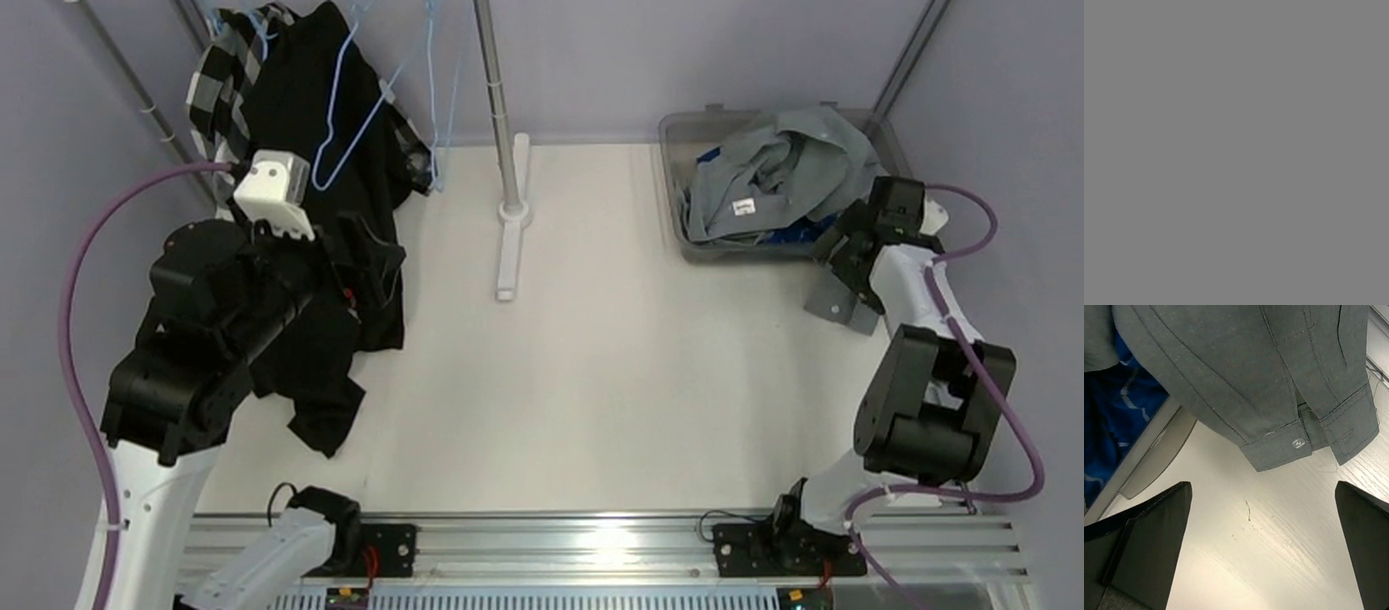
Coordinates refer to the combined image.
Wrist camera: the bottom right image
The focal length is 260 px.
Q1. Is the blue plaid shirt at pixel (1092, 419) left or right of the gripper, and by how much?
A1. 4.6 inches to the left.

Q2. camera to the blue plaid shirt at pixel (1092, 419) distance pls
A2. 6.9 inches.

